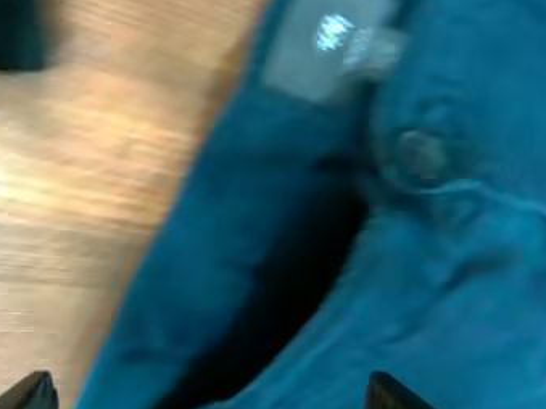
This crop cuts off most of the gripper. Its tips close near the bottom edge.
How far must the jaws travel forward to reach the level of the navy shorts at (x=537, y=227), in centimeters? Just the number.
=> 12
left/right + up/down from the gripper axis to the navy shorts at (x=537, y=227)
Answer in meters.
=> right: 0.13, down: 0.03
